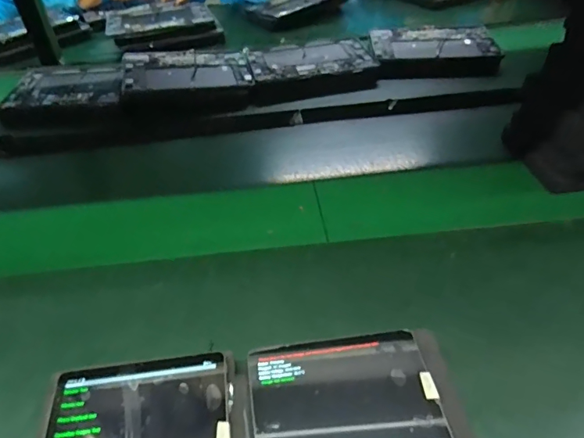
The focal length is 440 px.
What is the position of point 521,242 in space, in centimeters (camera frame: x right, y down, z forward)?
(28.1, 2.8, 56.2)

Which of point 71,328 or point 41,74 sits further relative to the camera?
point 41,74

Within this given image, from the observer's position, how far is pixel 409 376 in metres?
0.418

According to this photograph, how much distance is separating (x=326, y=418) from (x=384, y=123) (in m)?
0.556

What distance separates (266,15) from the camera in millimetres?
1126

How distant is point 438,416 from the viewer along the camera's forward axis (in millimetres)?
394

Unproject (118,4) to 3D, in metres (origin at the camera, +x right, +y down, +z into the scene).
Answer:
(-0.502, -0.620, 1.245)

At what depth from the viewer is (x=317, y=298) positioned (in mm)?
524

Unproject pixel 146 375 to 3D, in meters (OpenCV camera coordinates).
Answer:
(-0.143, 0.153, 0.423)

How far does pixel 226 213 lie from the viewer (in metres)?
0.624

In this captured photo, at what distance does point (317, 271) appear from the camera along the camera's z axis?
1.799 ft

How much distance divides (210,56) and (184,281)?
0.579m

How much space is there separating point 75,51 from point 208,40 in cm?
37.4

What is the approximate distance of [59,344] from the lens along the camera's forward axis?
478 millimetres

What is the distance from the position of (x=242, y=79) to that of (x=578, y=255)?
636 millimetres

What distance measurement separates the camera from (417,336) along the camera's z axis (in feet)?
1.479

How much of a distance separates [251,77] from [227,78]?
0.047 m

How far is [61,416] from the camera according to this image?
0.395m

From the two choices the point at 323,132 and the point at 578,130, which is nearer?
the point at 578,130

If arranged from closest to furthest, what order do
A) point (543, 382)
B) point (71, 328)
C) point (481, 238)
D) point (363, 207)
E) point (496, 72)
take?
point (543, 382)
point (71, 328)
point (481, 238)
point (363, 207)
point (496, 72)

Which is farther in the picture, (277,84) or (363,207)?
(277,84)

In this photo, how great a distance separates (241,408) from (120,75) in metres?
0.738

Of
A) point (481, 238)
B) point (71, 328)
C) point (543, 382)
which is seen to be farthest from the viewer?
point (481, 238)
